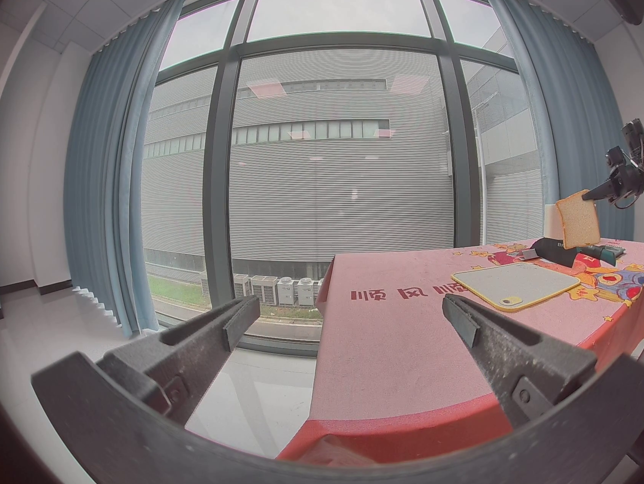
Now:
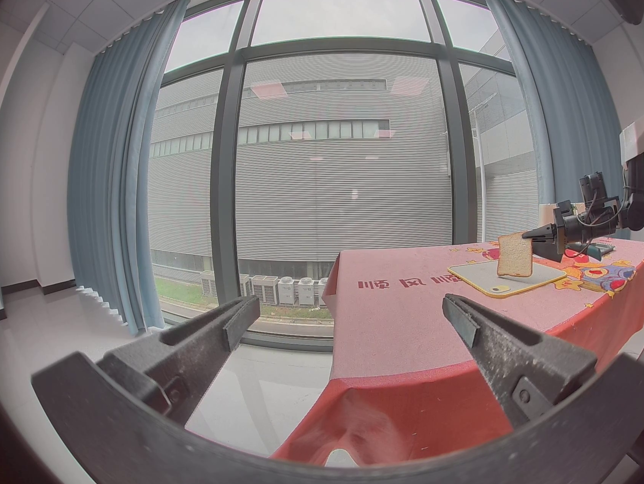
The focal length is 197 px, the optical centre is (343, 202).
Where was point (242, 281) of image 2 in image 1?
[239, 282]
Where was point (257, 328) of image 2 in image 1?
[253, 331]
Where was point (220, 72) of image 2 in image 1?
[214, 69]
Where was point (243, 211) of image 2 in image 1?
[241, 212]
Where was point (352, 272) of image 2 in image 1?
[345, 280]
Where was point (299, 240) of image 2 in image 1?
[294, 242]
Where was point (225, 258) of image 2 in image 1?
[218, 259]
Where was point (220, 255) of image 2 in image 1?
[212, 256]
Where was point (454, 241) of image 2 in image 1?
[455, 243]
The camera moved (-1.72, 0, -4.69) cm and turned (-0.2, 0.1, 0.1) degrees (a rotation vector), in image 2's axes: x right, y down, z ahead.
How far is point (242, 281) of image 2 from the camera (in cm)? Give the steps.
Same point in image 1: (239, 282)
Lens distortion: too large to triangulate
Depth ≈ 115.8 cm
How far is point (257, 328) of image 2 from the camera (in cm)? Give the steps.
Same point in image 1: (253, 331)
Lens distortion: too large to triangulate
Depth ≈ 111.1 cm
